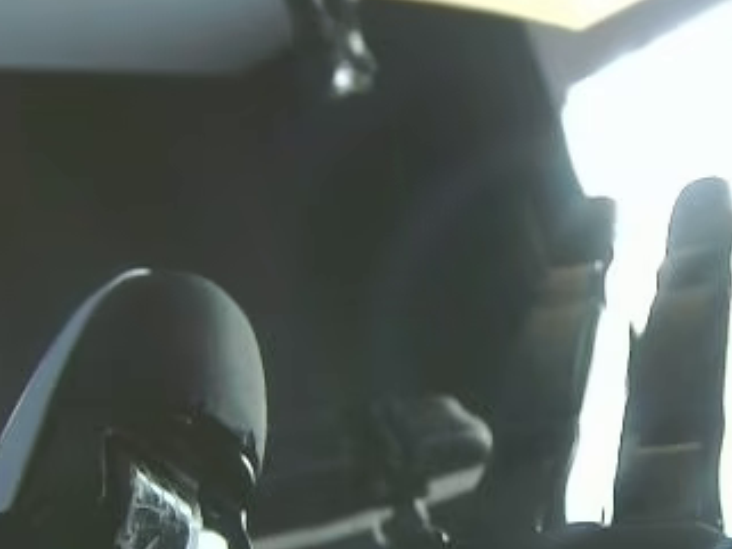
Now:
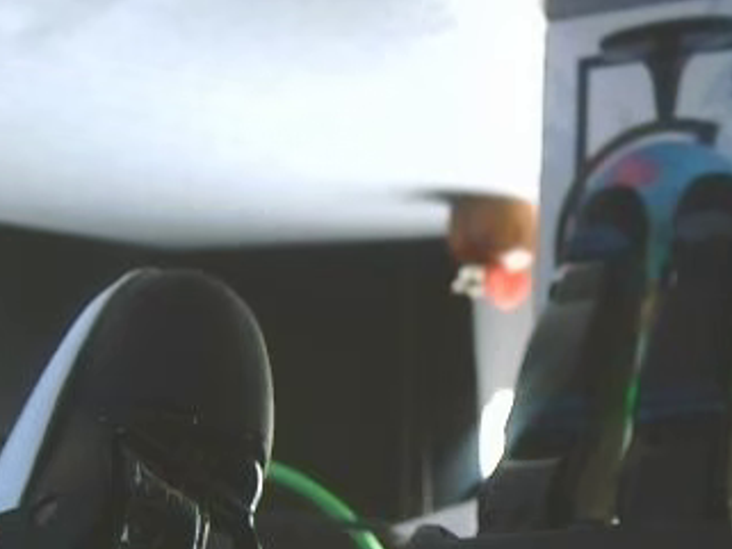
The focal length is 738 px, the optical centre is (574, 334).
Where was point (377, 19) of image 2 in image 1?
out of view
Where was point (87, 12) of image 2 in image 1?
out of view
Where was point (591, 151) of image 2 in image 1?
out of view
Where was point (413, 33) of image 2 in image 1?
out of view
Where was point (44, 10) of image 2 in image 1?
out of view
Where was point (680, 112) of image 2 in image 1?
out of view
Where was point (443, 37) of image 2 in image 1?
out of view
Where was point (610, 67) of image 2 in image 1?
out of view
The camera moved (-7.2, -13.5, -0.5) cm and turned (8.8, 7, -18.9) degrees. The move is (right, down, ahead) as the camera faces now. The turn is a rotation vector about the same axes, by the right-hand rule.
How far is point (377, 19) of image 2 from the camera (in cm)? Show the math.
In image 1: out of view, so can't triangulate
Depth ≈ 22.6 cm
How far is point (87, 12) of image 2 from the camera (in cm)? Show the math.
In image 1: out of view, so can't triangulate
Depth ≈ 22.8 cm
